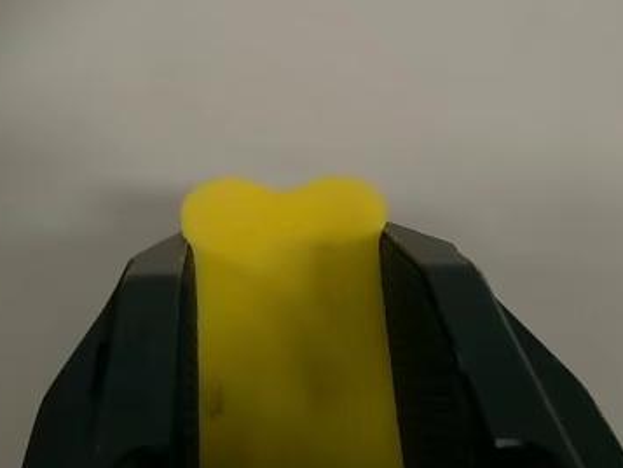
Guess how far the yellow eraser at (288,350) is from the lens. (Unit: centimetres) 8.9 centimetres
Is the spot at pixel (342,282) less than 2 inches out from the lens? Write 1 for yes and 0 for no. 0
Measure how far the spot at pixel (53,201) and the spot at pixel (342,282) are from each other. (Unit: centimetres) 5.3 centimetres
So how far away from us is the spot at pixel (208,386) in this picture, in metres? 0.086 metres
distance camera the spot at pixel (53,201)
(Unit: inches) 4.4 inches
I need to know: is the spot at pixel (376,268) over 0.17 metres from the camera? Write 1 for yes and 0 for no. 0
